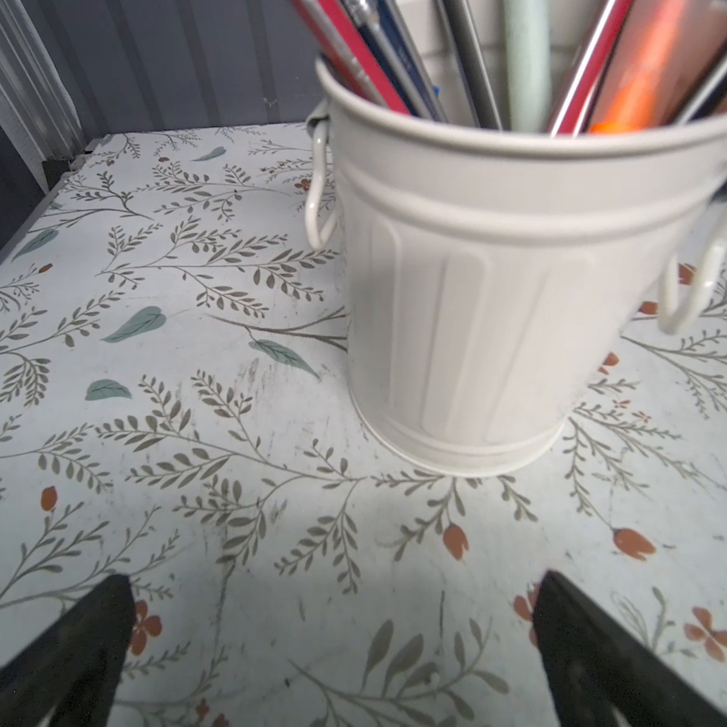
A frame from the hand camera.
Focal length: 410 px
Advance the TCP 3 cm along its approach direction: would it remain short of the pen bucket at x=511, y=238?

no

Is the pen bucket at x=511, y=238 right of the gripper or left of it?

right

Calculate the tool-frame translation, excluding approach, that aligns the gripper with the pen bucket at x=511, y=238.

right by 3.4 cm, up by 7.3 cm

